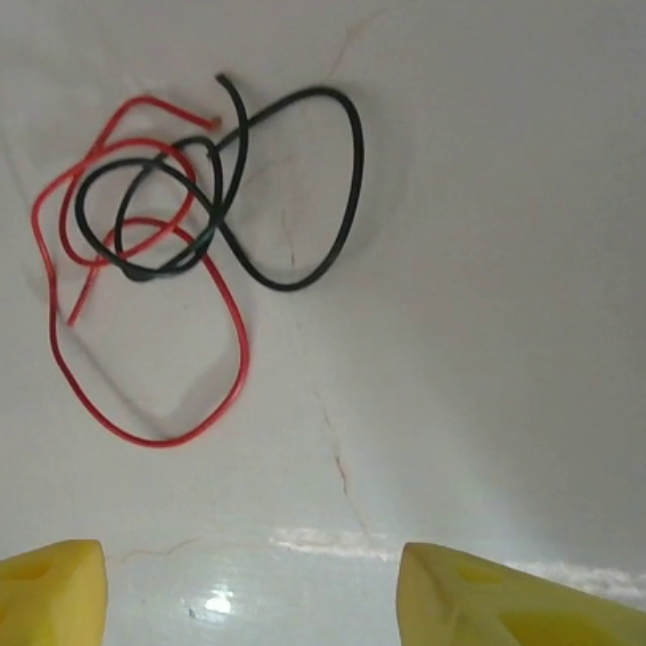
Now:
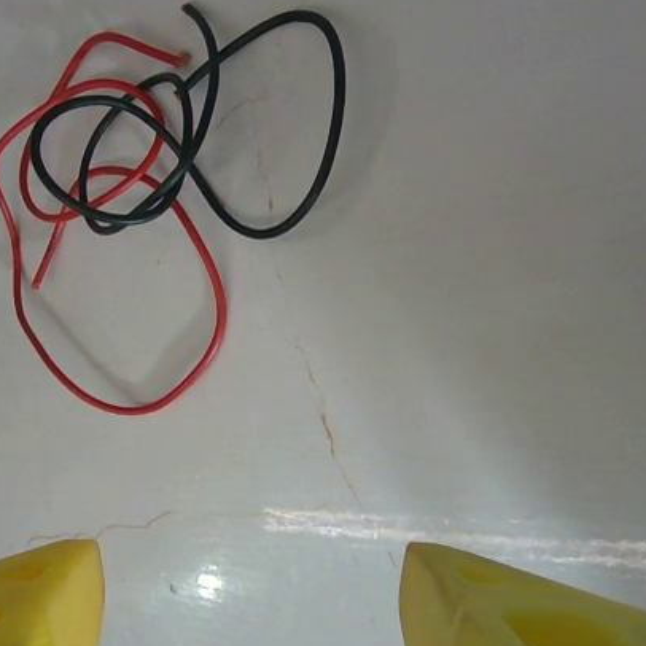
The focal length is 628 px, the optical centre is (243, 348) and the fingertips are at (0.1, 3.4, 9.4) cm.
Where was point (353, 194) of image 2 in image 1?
[369, 255]
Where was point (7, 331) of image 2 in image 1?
[40, 362]
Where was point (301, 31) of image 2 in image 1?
[324, 104]
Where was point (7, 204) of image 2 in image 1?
[46, 247]
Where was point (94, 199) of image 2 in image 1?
[129, 249]
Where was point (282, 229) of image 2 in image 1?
[303, 284]
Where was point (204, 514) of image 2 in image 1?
[223, 544]
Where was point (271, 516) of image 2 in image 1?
[286, 548]
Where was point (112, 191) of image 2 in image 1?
[146, 242]
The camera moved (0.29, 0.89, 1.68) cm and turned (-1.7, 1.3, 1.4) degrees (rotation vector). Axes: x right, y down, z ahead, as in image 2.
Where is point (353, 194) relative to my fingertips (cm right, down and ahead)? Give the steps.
Match in image 1: (369, 255)
Lens distortion: small
Corrected for the turn = (369, 255) rotated by (1.7, -1.3, -1.4) degrees = (352, 233)
Disparity in y = 233 - 194 = 39 px
Pixels from centre = 233 - 348 = -115 px
Depth = (focal length * move down - pixels from centre * move ahead) / disparity = (628 * 0.89 - (-115) * 1.68) / 39 = (558.92 - (-193.2)) / 39 = 752.12 / 39 = 19.3 cm
Right of the camera = (x - centre x) * depth / focal length = (353 - 243) * 19.3 / 628 = 3.4 cm
Down from the camera = (y - centre y) * depth / focal length = (194 - 348) * 19.3 / 628 = -4.7 cm
Offset = (right, down, depth) - fingertips = (3.4, -4.7, 19.3) - (0.1, 3.4, 9.4) = (3.3, -8.1, 9.9) cm
Is that point where the fingertips would close? no
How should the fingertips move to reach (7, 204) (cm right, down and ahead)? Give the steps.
Match in image 1: (46, 247)
Lens distortion: small
Corrected for the turn = (46, 247) rotated by (1.7, -1.3, -1.4) degrees = (26, 232)
Disparity in y = 232 - 204 = 28 px
Pixels from centre = 232 - 348 = -116 px
Depth = (focal length * move down - pixels from centre * move ahead) / disparity = (628 * 0.89 - (-116) * 1.68) / 28 = (558.92 - (-194.88)) / 28 = 753.8 / 28 = 26.9 cm
Right of the camera = (x - centre x) * depth / focal length = (7 - 243) * 26.9 / 628 = -10.1 cm
Down from the camera = (y - centre y) * depth / focal length = (204 - 348) * 26.9 / 628 = -6.2 cm
Offset = (right, down, depth) - fingertips = (-10.1, -6.2, 26.9) - (0.1, 3.4, 9.4) = (-10.2, -9.6, 17.5) cm
Is that point where the fingertips would close? no
